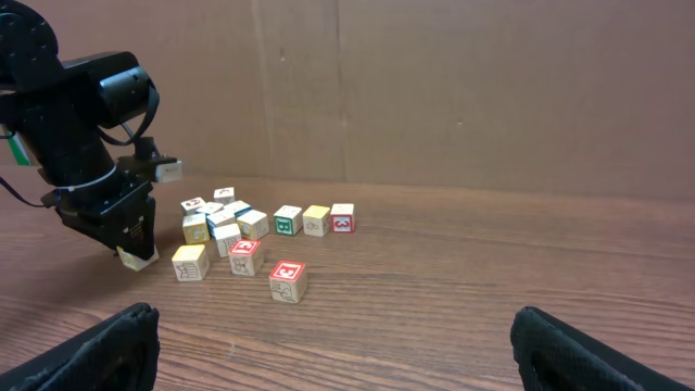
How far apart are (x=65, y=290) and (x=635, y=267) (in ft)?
2.149

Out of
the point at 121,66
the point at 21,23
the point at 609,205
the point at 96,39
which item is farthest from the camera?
the point at 96,39

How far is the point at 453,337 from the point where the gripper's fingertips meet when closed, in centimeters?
26.5

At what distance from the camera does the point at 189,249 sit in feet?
1.370

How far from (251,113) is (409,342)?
49.0 cm

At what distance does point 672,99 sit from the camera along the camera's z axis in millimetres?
477

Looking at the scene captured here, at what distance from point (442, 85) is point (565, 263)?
30.3 cm

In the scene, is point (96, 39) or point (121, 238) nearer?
point (121, 238)

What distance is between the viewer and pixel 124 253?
0.426 metres

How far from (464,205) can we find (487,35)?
251mm

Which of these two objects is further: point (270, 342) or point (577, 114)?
point (577, 114)

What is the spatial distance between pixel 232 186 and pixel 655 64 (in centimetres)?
67.7

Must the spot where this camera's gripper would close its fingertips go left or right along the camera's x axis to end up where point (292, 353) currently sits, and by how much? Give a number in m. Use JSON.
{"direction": "left", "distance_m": 0.046}

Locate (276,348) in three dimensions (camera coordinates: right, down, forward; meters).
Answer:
(-0.062, 0.141, 0.320)

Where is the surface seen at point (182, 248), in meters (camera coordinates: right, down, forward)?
(-0.193, 0.065, 0.421)

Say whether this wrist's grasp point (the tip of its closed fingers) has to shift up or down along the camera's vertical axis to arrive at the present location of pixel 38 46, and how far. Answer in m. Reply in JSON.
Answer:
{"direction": "up", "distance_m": 0.160}

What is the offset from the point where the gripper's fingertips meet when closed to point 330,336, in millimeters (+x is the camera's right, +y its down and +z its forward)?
(-13, 98, 234)

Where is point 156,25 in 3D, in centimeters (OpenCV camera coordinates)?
(-33.4, -30.0, 62.2)

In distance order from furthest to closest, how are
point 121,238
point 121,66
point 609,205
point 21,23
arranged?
point 609,205
point 121,238
point 121,66
point 21,23

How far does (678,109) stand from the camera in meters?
0.480

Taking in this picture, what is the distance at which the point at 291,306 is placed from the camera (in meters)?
0.367

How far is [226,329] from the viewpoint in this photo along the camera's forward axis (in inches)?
13.47

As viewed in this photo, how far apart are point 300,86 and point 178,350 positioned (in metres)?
0.436

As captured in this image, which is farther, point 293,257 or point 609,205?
point 609,205

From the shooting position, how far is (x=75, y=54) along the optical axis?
69.6 cm

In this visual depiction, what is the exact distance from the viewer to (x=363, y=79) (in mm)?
570

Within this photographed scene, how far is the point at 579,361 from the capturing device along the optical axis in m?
0.069
